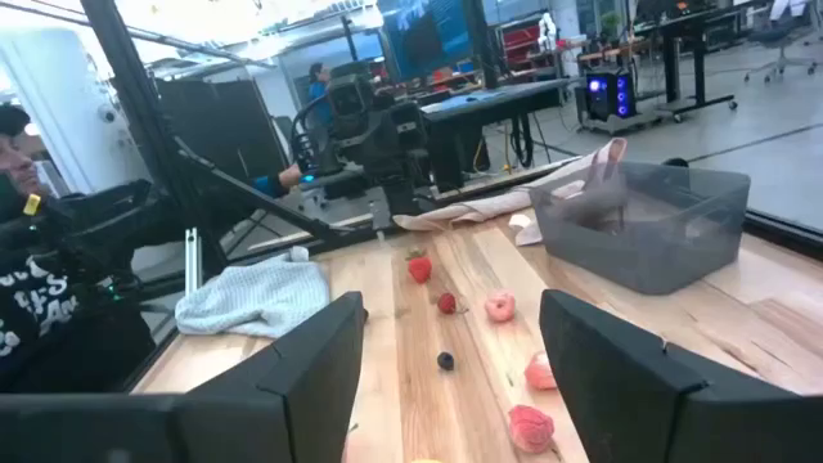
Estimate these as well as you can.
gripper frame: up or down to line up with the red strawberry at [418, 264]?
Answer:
down
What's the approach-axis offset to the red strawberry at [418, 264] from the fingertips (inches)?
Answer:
16.1
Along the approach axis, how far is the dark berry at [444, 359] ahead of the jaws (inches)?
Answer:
8.6
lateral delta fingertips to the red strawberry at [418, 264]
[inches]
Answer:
left by 0.2
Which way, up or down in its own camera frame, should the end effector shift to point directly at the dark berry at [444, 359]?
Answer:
down
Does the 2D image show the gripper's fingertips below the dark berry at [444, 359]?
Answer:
no
